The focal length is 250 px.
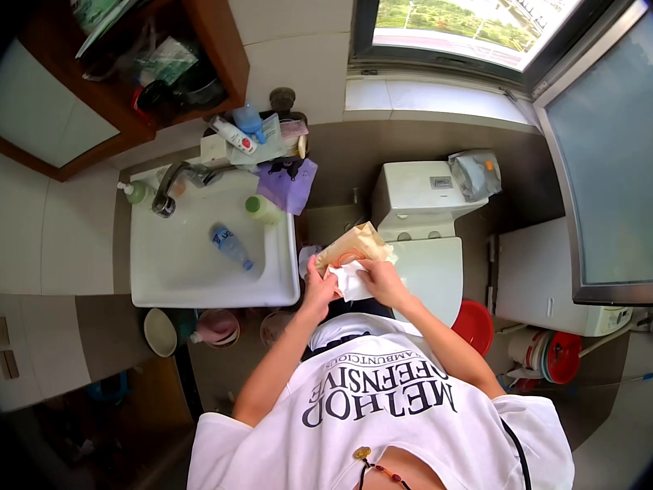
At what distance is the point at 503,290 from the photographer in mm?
1222

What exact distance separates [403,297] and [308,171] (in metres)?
0.450

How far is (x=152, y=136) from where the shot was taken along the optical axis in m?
0.340

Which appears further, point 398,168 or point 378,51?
point 398,168

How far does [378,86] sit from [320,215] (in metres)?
0.800

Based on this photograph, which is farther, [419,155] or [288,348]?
[419,155]

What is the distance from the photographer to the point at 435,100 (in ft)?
1.849

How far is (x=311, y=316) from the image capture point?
439mm

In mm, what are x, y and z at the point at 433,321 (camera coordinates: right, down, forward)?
(188, 138, 402)

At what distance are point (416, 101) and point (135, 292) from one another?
3.468ft

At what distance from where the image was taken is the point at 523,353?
1147 millimetres

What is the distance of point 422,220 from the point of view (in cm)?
107.2

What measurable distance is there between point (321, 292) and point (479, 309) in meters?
1.197

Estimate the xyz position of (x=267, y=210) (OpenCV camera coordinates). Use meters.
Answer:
(-0.150, -0.086, 0.617)

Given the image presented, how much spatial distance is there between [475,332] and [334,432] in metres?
1.415

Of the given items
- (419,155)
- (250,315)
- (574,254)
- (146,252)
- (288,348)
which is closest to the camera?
(288,348)

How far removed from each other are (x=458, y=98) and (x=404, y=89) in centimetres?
17.0

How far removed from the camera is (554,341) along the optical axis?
898 mm

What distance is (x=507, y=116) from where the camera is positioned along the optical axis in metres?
0.548

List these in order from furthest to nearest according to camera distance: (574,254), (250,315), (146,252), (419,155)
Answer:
(250,315)
(419,155)
(146,252)
(574,254)

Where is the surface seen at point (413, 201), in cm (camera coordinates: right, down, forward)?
(28.8, -14.3, 78.7)

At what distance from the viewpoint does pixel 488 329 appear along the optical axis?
1.214 meters
